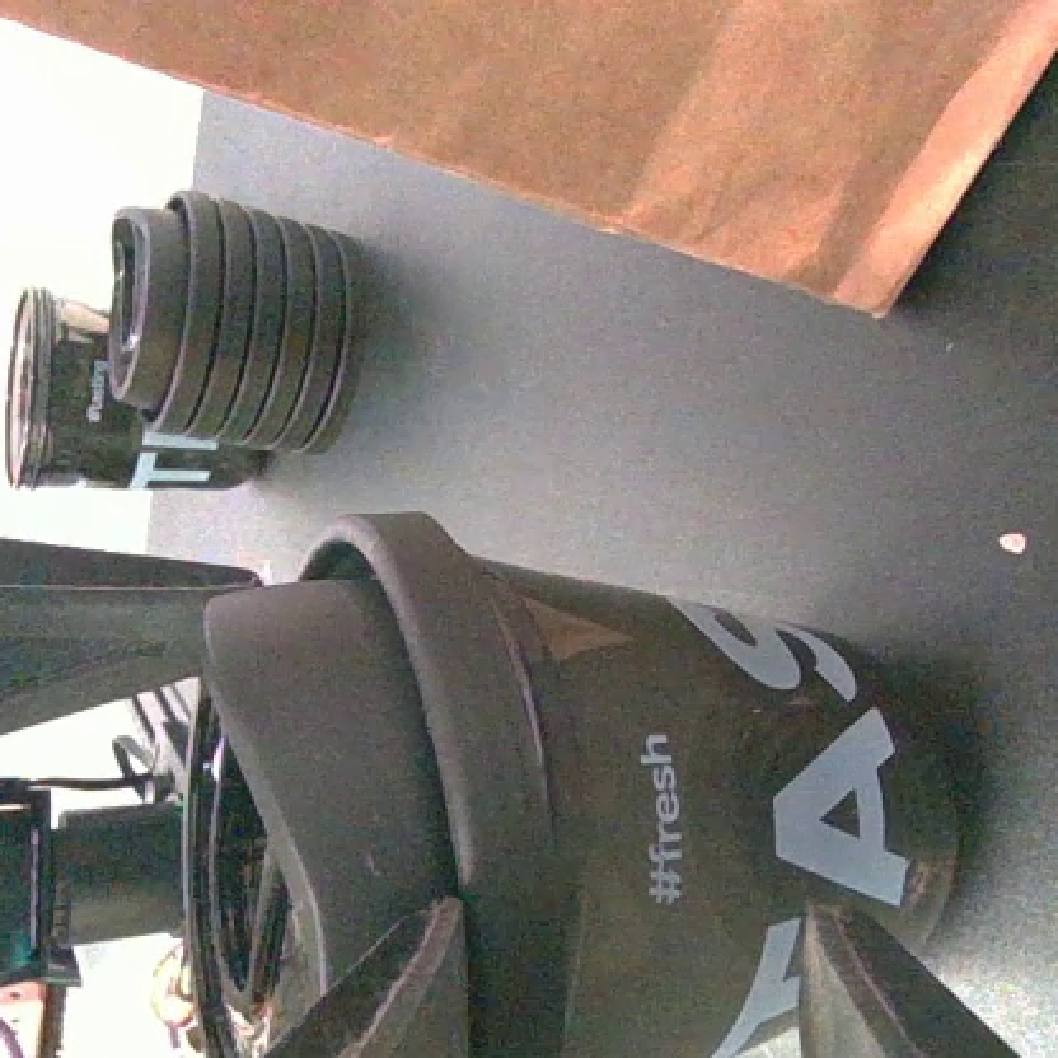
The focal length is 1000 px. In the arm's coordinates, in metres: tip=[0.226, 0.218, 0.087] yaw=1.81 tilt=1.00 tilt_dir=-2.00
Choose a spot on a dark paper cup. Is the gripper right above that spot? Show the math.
Dark paper cup: at (748, 812)
Where the gripper would land: (639, 959)
Gap right in the image ≈ -0.010 m (as if seen from straight overhead; perspective puts the point's pixel right of the landing spot)
Gap up in the image ≈ 0.012 m
Image right, in the arm's axes = (cos(yaw), sin(yaw)) = (cos(1.81), sin(1.81)) = (-0.237, 0.972)
Image up, in the arm's axes = (-sin(yaw), cos(yaw)) = (-0.972, -0.237)
Move = gap right × image right + gap up × image up = -0.010 × (-0.237, 0.972) + 0.012 × (-0.972, -0.237) = (-0.009, -0.013) m
Target = tip + move = (0.226, 0.218) + (-0.009, -0.013) = (0.217, 0.205) m
Length of the move = √((-0.009)² + (-0.013)²) = 0.016 m
Lined up (within 0.02 m)? 0.016 < 0.02, so yes
